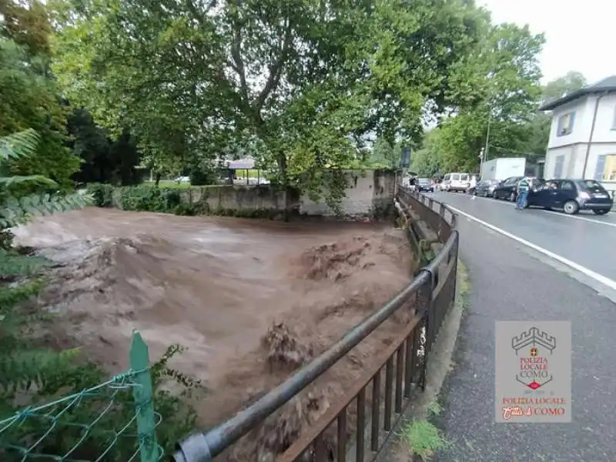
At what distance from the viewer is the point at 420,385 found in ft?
9.41

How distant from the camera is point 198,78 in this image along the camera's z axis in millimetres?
10984

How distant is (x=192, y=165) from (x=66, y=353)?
12158 mm

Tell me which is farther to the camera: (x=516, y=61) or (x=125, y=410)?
(x=516, y=61)

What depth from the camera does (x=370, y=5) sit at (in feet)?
34.1

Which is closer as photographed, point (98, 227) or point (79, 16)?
point (79, 16)

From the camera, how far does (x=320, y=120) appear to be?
1050 centimetres

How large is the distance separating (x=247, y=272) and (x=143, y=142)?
812 centimetres

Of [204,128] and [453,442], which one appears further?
[204,128]

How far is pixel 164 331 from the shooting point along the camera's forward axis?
587 cm

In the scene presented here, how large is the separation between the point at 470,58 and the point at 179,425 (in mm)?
12662

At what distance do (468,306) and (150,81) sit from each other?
10.3 meters

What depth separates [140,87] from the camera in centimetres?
1048

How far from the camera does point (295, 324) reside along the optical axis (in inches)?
218

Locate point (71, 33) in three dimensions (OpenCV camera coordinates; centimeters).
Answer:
(-594, -497, 898)

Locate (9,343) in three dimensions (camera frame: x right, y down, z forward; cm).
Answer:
(-183, 69, 219)

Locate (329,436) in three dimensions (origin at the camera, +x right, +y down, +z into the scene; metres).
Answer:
(0.17, 1.57, 2.72)

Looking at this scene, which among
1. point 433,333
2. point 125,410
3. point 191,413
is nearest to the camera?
point 125,410

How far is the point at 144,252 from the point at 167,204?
31.1 feet

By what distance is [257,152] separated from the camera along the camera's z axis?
40.8 ft

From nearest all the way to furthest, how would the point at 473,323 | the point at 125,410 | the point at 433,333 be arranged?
the point at 125,410, the point at 433,333, the point at 473,323

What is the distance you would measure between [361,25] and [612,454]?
10620 mm

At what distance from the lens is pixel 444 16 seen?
10.8 metres
